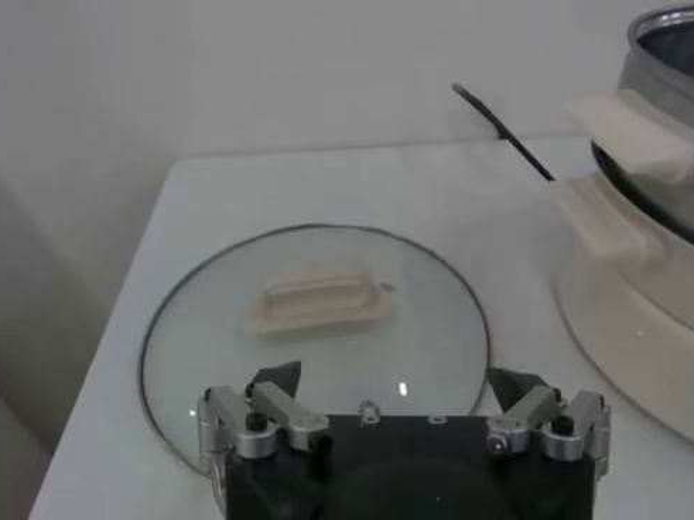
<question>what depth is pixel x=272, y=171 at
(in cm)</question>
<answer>Maybe 57.9 cm.</answer>
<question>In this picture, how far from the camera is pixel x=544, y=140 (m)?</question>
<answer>I'd say 0.646 m.</answer>
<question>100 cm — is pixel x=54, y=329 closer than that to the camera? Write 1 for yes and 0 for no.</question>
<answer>1</answer>
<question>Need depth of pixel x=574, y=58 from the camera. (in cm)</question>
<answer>I'd estimate 57.6 cm.</answer>
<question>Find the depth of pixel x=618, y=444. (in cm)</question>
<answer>30.0 cm from the camera.</answer>
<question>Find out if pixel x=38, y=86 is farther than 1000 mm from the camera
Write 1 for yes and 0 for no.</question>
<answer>0</answer>
